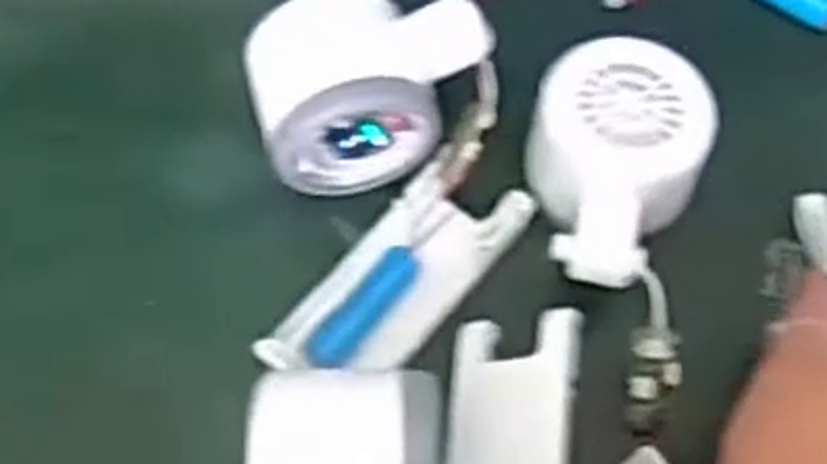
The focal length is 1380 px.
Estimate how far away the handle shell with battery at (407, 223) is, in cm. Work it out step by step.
Edge pixels: (439, 165), (254, 356)
Real span ~ 9.1 cm
Apparent span = sqrt((439 - 254)**2 + (356 - 165)**2) = 266 px
Depth = focal length * real span / apparent span = 1380 * 9.1 / 266 = 47.2 cm
